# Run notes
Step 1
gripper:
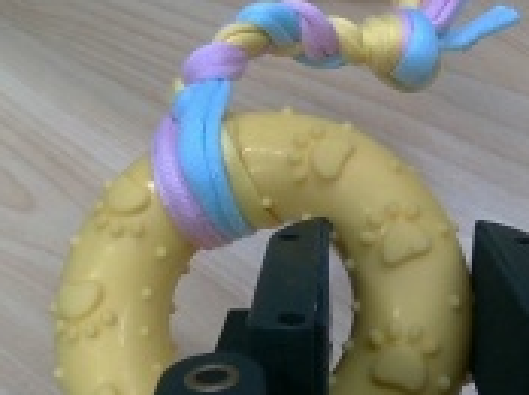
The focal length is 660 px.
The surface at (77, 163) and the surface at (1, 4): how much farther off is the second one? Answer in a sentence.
Seen from the camera, the surface at (1, 4) lies further off than the surface at (77, 163) by about 3.3cm.
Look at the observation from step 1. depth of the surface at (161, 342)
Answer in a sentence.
The camera is separated from the surface at (161, 342) by 9.9cm.
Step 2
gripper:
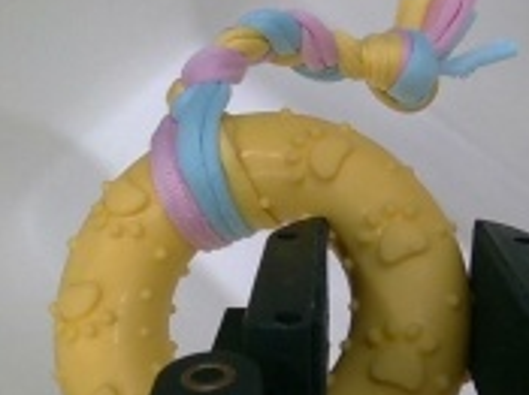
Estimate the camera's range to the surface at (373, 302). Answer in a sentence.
The range from the camera to the surface at (373, 302) is 9.2cm.
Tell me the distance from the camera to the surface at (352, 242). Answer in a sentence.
The camera's distance to the surface at (352, 242) comes out to 9.6cm.
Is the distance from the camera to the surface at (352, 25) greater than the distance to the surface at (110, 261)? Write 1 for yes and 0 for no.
1
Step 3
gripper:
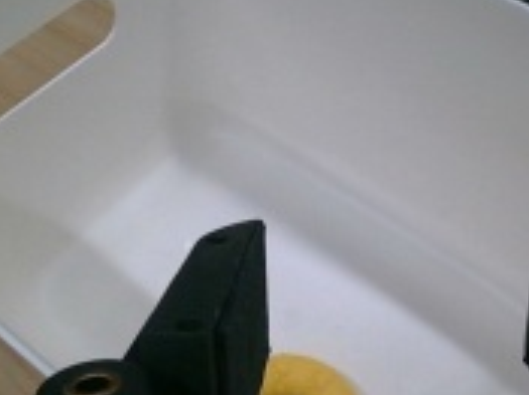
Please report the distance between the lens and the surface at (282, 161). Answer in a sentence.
The distance from the camera to the surface at (282, 161) is 36.5cm.
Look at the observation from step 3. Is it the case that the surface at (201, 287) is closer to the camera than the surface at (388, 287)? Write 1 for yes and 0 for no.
1
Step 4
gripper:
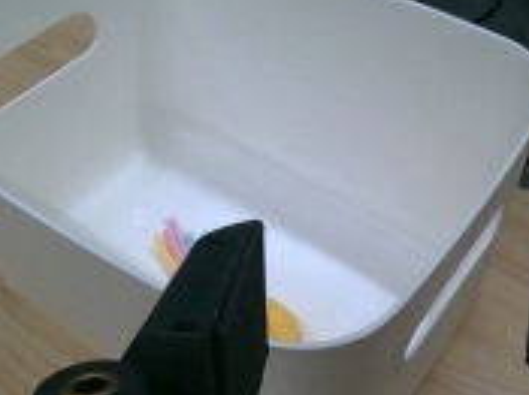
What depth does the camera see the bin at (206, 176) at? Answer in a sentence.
Seen from the camera, the bin at (206, 176) lies at a depth of 44.0cm.
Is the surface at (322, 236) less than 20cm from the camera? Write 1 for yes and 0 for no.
0
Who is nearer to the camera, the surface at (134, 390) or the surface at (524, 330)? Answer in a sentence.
In the comparison between the surface at (134, 390) and the surface at (524, 330), the closer to the camera is the surface at (134, 390).
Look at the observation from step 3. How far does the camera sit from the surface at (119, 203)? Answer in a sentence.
The surface at (119, 203) sits 36.3cm from the camera.
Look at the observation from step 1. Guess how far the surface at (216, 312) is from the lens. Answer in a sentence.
The photo places the surface at (216, 312) at a depth of 18.0cm.
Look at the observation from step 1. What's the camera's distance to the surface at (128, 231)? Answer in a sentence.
The distance from the camera to the surface at (128, 231) is 10.0cm.
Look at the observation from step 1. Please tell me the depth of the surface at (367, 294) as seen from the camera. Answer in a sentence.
The surface at (367, 294) is at a depth of 9.3cm.
